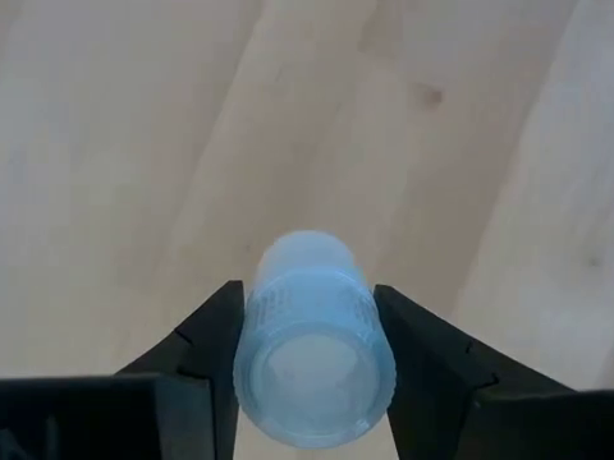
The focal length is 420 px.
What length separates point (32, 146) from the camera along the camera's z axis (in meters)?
0.173

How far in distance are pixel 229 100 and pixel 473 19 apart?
0.421 feet

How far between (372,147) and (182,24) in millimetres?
105

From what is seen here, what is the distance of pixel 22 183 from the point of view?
172 mm

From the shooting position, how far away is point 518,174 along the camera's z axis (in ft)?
0.718

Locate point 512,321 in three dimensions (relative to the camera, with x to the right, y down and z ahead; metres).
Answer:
(0.106, 0.048, 0.221)

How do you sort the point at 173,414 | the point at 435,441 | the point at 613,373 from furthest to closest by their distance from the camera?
1. the point at 613,373
2. the point at 435,441
3. the point at 173,414

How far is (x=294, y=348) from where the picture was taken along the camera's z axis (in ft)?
0.258

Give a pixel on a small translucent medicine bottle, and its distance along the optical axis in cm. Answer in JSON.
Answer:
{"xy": [312, 336], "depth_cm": 7.9}

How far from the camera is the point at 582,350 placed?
23.0cm

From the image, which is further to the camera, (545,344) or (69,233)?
(545,344)

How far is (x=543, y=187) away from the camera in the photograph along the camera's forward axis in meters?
0.222

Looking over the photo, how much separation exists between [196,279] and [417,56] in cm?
15.1

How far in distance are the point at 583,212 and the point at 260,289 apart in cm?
20.6

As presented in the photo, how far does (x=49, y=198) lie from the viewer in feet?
0.573

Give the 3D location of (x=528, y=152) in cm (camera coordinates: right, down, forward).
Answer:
(11.3, -4.0, 22.0)

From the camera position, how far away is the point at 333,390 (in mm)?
81

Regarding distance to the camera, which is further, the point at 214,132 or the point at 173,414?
the point at 214,132
